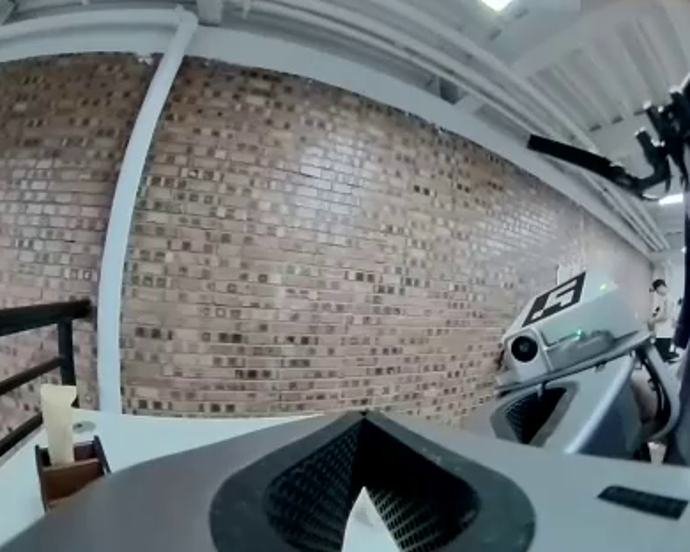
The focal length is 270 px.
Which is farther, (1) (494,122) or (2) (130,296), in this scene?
(1) (494,122)

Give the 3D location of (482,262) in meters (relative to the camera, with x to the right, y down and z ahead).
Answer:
(0.968, -0.100, 1.760)

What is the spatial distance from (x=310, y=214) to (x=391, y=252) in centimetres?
50.4

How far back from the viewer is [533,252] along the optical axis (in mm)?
1991

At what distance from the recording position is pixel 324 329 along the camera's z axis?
1.367 metres

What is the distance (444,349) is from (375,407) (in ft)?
1.915

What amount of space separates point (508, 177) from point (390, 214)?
122.0 centimetres

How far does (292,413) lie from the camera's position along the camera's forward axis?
129.2cm

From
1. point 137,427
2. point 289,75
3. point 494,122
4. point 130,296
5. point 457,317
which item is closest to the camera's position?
point 137,427

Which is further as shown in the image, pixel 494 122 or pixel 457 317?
pixel 494 122

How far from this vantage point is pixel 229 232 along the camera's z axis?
122.1 cm

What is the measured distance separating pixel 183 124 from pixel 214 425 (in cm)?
135.4

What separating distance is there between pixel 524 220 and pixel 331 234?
1.686 metres

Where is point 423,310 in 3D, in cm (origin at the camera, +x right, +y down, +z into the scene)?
(48.1, 21.0, 158.1)

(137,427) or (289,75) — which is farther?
(289,75)

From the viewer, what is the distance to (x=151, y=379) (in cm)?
106.4

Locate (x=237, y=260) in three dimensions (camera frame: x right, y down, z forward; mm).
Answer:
(-510, -74, 1232)

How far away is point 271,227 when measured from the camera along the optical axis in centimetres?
129.0

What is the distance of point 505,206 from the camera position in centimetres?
187.2

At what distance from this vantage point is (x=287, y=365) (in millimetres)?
1296

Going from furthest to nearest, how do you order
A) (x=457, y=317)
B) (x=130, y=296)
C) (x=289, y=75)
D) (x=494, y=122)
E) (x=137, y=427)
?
(x=494, y=122) > (x=457, y=317) > (x=289, y=75) > (x=130, y=296) > (x=137, y=427)

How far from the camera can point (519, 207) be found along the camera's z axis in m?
1.937

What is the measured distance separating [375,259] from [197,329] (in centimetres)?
98.5
